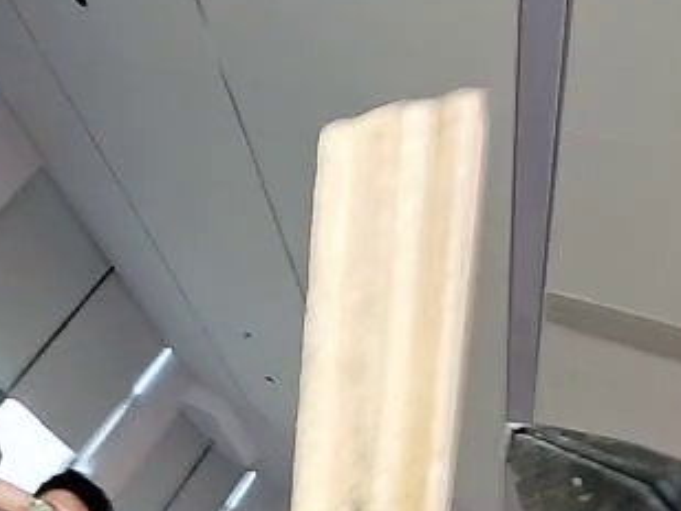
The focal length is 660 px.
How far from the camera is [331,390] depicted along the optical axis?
0.11 meters

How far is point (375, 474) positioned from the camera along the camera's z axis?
0.10 m

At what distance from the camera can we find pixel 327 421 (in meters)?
0.11

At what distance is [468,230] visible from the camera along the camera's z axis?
0.12 metres

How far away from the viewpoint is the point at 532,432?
0.312 ft

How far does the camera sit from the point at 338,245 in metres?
0.12

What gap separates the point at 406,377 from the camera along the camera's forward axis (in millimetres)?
108

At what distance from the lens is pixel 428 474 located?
0.11 meters
